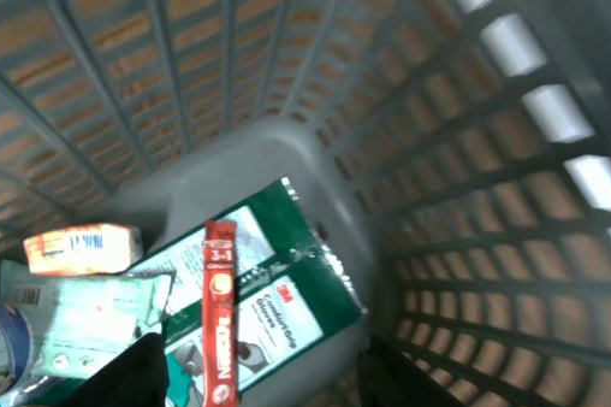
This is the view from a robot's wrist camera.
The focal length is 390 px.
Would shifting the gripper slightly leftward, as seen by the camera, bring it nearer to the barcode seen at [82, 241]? yes
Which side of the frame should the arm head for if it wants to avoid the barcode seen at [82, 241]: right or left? right
